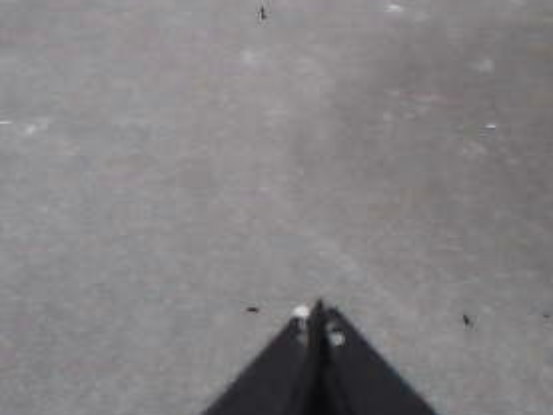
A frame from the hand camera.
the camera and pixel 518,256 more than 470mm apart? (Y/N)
N.
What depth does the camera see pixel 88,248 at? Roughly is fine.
Approx. 339mm.
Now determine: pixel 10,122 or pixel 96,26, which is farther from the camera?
Pixel 96,26.
